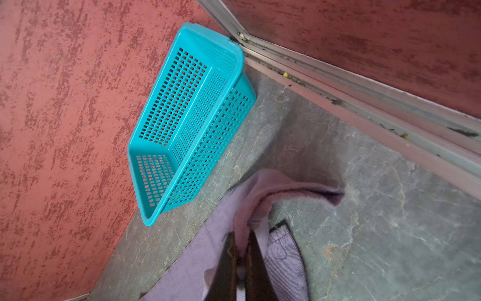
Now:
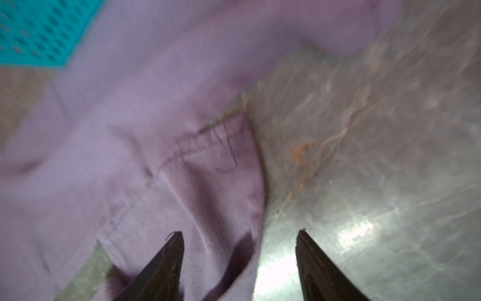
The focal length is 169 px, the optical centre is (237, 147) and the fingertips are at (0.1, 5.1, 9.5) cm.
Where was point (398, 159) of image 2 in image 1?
[388, 258]
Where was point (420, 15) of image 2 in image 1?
[371, 176]
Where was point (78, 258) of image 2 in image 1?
out of view
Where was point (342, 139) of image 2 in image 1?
[351, 245]
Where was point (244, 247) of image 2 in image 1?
out of view
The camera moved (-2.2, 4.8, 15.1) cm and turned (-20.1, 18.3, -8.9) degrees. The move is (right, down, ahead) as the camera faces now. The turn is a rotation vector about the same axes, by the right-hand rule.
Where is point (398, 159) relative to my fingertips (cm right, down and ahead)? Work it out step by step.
Same point in image 1: (388, 258)
Lens distortion: small
With the camera's turn undone = (388, 258) rotated by (20.1, -18.3, 8.9) degrees = (289, 187)
Disparity in x = 289 - 398 = -109 px
Pixels from centre = 289 - 237 = 52 px
Depth = (focal length · move right - pixels from centre · move ahead) / disparity = (169 · (-2.2) - 52 · 15.1) / (-109) = (-371.8 - 785.2) / (-109) = -1157 / (-109) = 10.6 cm
Right of the camera = (x - centre x) · depth / focal length = (398 - 237) · 10.6 / 169 = 10.1 cm
Down from the camera = (y - centre y) · depth / focal length = (159 - 147) · 10.6 / 169 = 0.8 cm
From the fingertips = (right, down, depth) - fingertips = (10.1, 0.8, 10.6) - (0.1, 5.1, 9.5) = (10.0, -4.3, 1.1) cm
Between the fingers? no
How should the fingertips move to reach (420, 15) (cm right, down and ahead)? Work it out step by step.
Same point in image 1: (371, 176)
Lens distortion: small
With the camera's turn undone = (371, 176) rotated by (20.1, -18.3, 8.9) degrees = (297, 129)
Disparity in x = 297 - 420 = -123 px
Pixels from centre = 297 - 237 = 60 px
Depth = (focal length · move right - pixels from centre · move ahead) / disparity = (169 · (-2.2) - 60 · 15.1) / (-123) = (-371.8 - 906) / (-123) = -1277.8 / (-123) = 10.4 cm
Right of the camera ≈ 11.4 cm
Down from the camera ≈ -7.6 cm
From the fingertips = (right, down, depth) - fingertips = (11.4, -7.6, 10.4) - (0.1, 5.1, 9.5) = (11.3, -12.7, 0.9) cm
Between the fingers? no
